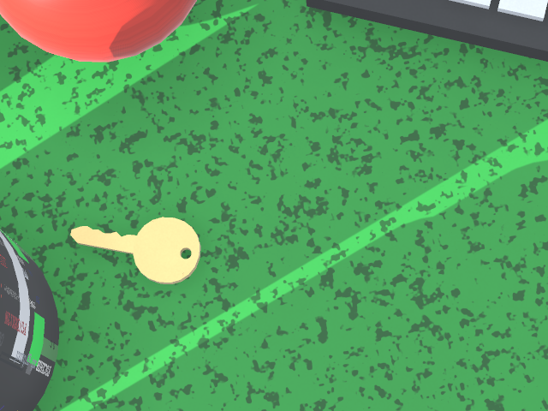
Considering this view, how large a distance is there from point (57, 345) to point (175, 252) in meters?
0.05

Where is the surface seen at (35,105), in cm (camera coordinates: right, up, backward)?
(-8.6, 3.6, -50.6)

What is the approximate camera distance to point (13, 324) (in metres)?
0.42

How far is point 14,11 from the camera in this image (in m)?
0.46

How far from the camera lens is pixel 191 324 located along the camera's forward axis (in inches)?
19.05

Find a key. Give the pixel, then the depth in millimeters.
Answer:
(151, 247), 487 millimeters

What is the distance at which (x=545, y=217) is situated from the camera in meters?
0.48

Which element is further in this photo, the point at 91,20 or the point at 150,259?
the point at 150,259

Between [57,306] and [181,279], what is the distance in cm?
4.4

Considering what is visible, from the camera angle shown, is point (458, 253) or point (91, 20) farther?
point (458, 253)

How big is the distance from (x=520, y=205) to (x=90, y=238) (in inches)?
5.89

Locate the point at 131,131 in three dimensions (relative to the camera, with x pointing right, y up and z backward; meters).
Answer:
(-0.051, 0.026, -0.501)

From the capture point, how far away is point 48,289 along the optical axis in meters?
0.48

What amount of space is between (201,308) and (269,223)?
0.04 meters

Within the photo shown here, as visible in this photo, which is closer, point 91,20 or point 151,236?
point 91,20

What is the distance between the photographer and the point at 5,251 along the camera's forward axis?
1.394 feet

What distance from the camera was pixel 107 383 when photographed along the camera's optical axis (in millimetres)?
481

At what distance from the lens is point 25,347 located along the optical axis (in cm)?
43.6
